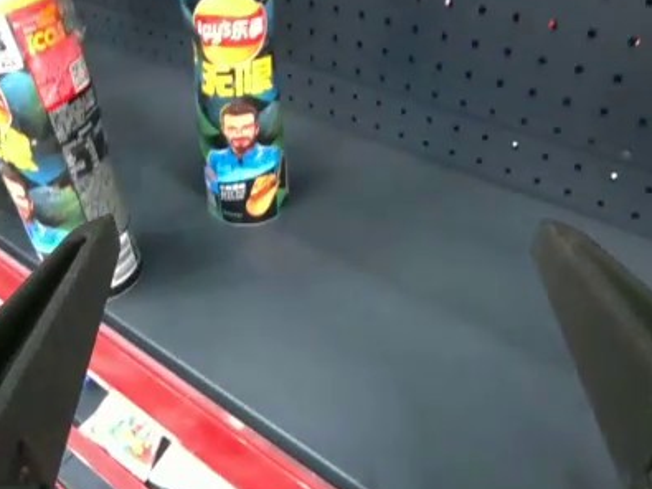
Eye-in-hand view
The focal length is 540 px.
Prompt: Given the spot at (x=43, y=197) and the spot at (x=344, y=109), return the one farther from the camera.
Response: The spot at (x=344, y=109) sits farther back.

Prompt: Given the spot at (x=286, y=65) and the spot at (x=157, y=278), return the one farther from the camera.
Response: The spot at (x=286, y=65) sits farther back.

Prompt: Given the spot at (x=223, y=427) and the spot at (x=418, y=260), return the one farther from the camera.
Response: The spot at (x=418, y=260) sits farther back.

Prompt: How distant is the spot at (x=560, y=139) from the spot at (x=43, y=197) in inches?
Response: It's about 13.9 inches.

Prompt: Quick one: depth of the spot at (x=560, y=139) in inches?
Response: It's 16.2 inches away.

